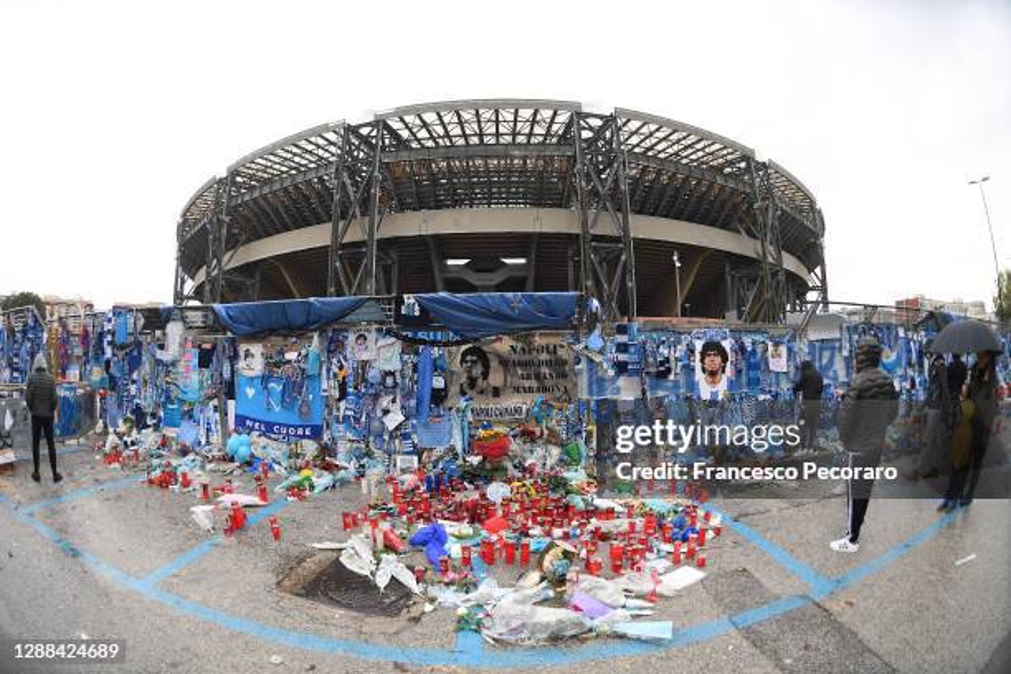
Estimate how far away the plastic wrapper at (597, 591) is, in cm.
338.7
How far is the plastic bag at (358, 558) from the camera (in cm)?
396.6
